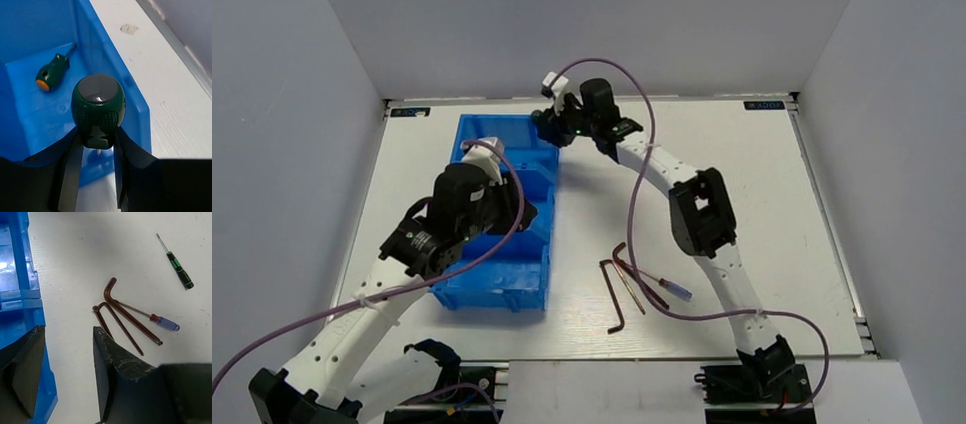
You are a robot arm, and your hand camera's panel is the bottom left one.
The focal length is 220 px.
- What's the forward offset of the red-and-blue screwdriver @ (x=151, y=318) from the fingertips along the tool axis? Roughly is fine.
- 19 centimetres.
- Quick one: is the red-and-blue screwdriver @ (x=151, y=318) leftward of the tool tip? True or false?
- False.
